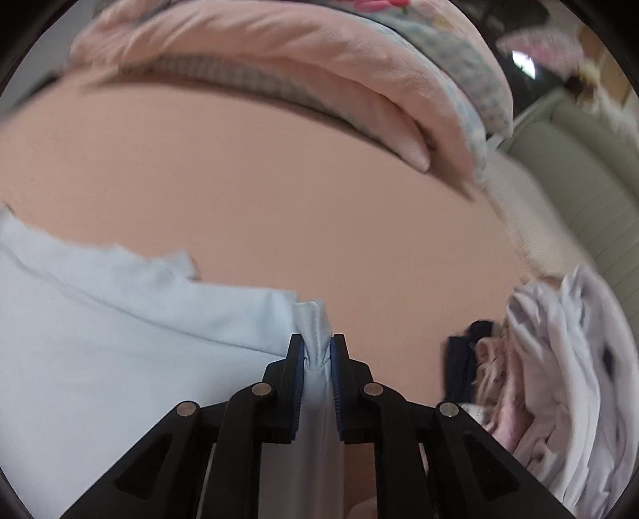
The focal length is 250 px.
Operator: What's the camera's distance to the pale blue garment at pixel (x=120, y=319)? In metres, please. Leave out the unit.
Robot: 0.101
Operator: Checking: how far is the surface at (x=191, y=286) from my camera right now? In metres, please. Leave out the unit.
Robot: 0.124
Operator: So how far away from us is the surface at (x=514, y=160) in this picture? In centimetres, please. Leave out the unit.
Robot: 62.8
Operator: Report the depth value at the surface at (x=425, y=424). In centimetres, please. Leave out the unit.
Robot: 6.2
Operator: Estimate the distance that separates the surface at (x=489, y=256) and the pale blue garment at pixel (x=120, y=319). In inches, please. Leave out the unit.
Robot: 14.6
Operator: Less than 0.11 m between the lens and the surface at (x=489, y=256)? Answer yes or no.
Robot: no
